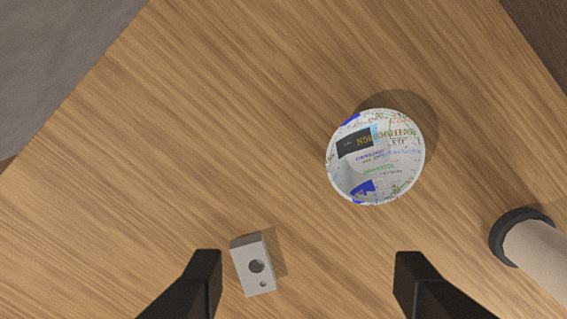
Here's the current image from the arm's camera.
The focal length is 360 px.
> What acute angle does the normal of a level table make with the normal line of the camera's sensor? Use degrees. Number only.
18
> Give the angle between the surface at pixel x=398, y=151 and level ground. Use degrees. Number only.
42
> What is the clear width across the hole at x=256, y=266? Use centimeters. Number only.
2.2
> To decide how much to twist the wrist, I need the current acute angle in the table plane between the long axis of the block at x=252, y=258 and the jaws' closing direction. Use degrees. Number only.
75
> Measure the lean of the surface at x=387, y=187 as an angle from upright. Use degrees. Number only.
43
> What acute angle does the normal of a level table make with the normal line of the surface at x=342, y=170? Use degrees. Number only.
43
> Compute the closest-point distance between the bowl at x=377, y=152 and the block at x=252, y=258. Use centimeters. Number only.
12.0
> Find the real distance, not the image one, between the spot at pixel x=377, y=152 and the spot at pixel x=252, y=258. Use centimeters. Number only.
21.7
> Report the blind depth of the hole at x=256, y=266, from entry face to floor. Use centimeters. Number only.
1.4
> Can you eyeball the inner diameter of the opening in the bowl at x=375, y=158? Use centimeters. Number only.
11.6
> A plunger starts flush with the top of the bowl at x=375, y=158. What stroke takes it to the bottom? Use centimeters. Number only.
3.0
